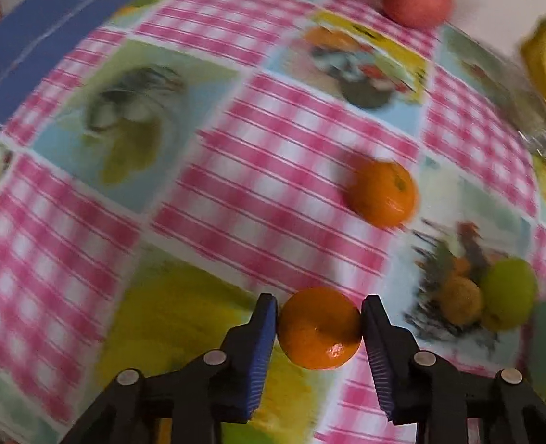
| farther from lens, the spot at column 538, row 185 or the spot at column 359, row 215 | spot at column 538, row 185 |
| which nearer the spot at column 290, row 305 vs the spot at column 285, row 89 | spot at column 290, row 305 |
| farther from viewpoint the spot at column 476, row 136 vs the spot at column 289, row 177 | spot at column 476, row 136 |
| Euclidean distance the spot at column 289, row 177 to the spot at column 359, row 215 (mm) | 43 |
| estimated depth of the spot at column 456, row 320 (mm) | 128 |
